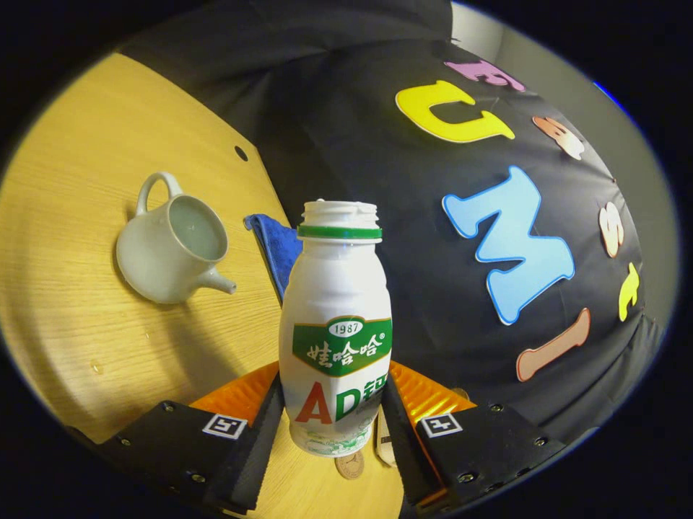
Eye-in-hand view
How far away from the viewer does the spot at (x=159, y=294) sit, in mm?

121 mm

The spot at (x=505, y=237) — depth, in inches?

18.0 in

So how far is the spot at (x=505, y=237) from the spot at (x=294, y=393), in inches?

22.2 in

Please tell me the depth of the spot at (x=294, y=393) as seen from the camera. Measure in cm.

9.6 cm

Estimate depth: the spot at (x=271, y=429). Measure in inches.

3.0 in

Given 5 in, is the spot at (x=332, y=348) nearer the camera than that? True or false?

true

